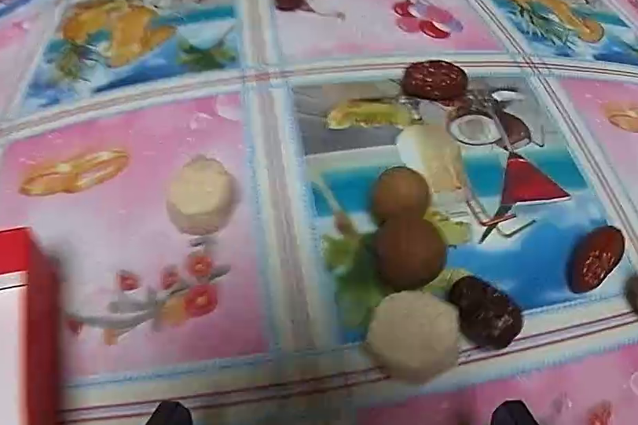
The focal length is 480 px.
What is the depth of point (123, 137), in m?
0.194
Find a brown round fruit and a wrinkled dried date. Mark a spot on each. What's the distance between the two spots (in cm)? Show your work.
Brown round fruit: pixel (412, 250), depth ≈ 14.8 cm
Wrinkled dried date: pixel (599, 250), depth ≈ 16.1 cm
Offset across the image ≈ 7.4 cm
Depth offset = 16.1 − 14.8 = 1.3 cm
Distance = √(offset across the image² + depth offset²) = √(7.4² + 1.3²) = 7.5 cm
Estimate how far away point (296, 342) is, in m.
0.152
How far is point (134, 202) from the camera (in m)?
0.177
